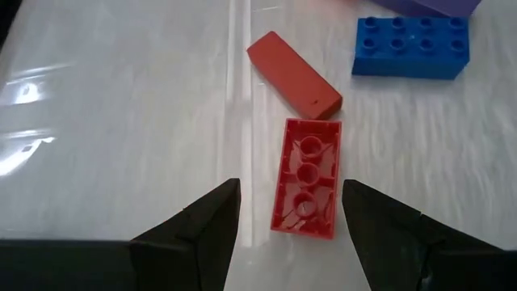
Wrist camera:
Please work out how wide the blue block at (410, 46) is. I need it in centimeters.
The breadth of the blue block at (410, 46) is about 3.6 centimeters.
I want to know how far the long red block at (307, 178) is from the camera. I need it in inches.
The depth of the long red block at (307, 178) is 5.7 inches.
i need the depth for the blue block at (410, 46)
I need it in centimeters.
From where the picture was taken, the blue block at (410, 46) is about 15.8 centimeters away.
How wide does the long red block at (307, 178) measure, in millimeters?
The physical width of the long red block at (307, 178) comes out to 31 millimeters.
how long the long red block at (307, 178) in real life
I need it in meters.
The estimated length of the long red block at (307, 178) is 0.063 meters.
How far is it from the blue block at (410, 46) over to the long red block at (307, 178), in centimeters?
The 3D distance between the blue block at (410, 46) and the long red block at (307, 178) comes to 10.3 centimeters.
